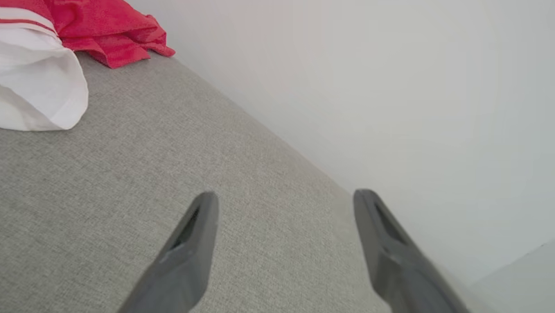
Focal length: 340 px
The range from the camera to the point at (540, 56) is 0.531 m.
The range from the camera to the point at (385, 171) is 0.681 m.
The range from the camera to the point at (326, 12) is 0.527 m.
